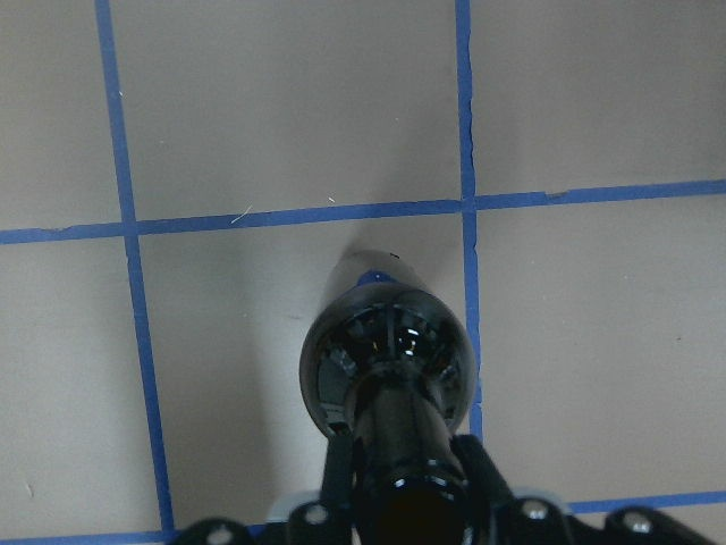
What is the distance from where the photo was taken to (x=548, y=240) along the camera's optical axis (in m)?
0.375

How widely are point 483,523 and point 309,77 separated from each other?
1.018ft

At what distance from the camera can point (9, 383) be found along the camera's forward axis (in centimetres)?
38.9

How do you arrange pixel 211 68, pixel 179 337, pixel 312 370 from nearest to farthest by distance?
pixel 312 370 < pixel 211 68 < pixel 179 337

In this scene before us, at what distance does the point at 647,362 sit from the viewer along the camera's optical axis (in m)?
0.389

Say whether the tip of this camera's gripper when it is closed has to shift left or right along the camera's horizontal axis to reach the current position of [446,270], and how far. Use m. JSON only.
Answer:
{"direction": "right", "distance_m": 0.044}

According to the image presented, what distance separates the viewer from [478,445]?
0.150 m

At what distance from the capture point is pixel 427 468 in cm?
12.1

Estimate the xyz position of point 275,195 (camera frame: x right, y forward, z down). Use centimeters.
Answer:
(-6.7, 37.0, -5.2)

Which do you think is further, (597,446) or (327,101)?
(597,446)

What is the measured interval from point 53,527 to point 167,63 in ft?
1.188

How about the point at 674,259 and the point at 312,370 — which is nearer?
the point at 312,370

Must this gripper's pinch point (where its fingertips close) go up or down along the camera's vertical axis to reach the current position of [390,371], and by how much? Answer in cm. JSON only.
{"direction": "up", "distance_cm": 2.5}

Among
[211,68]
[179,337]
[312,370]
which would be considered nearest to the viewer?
[312,370]

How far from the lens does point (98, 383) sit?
0.389 meters

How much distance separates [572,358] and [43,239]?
0.393 meters

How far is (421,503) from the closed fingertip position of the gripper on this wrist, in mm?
43

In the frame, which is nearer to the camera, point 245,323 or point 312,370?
point 312,370

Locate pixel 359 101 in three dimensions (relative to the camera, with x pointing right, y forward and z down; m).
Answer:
(-0.007, 0.360, -0.115)

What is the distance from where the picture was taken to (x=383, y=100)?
360 mm

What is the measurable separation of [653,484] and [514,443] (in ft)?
0.378

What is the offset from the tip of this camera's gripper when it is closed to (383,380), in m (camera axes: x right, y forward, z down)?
(-0.006, 0.015, -0.023)

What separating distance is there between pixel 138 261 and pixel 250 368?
0.364 feet

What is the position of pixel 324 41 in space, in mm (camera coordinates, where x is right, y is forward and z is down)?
(-30, 355, -154)

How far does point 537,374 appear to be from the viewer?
1.279ft

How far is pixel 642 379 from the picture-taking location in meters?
0.391

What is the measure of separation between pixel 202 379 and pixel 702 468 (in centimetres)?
38.8
